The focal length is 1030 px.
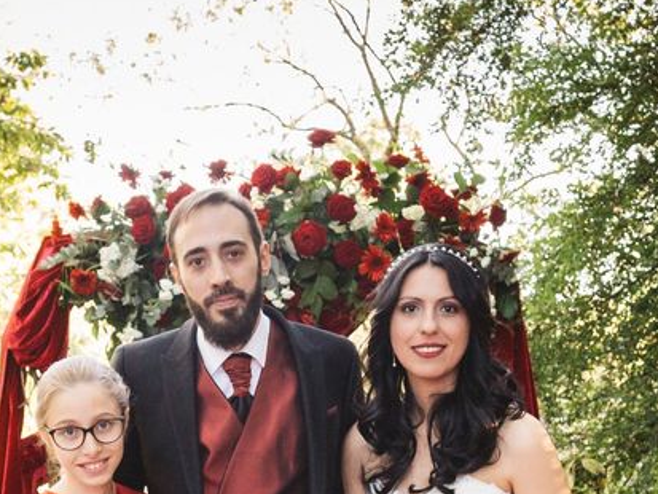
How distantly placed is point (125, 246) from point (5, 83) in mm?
3803

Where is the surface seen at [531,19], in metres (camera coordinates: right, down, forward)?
(1.07, -1.20, 5.48)

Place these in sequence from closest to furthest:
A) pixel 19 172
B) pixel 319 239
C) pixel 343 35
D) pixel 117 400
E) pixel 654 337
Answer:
pixel 117 400
pixel 319 239
pixel 654 337
pixel 19 172
pixel 343 35

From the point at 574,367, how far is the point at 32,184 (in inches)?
277

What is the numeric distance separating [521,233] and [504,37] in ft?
3.31

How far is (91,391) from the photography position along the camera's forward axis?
2565mm

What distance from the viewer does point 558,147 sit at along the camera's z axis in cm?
447

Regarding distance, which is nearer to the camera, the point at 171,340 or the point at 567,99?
the point at 171,340

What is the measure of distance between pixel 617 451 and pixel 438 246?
73.1 inches

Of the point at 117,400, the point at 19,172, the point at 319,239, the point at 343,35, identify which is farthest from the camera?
the point at 343,35

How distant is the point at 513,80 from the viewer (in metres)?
4.80

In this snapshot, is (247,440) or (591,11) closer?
(247,440)

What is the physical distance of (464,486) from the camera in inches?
106

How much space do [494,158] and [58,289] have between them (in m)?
2.72

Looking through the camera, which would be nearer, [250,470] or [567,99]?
[250,470]

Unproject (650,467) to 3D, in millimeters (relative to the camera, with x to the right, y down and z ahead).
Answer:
(1314, 902, 4214)

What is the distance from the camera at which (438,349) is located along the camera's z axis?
8.78ft

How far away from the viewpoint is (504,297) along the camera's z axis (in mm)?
3591

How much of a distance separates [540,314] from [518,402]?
1.56m

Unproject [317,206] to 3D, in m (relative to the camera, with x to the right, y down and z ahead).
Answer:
(-0.04, -0.14, 3.59)

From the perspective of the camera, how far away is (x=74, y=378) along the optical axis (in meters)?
2.59

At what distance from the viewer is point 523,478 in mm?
2645

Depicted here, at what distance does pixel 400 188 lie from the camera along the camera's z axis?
3.76 meters
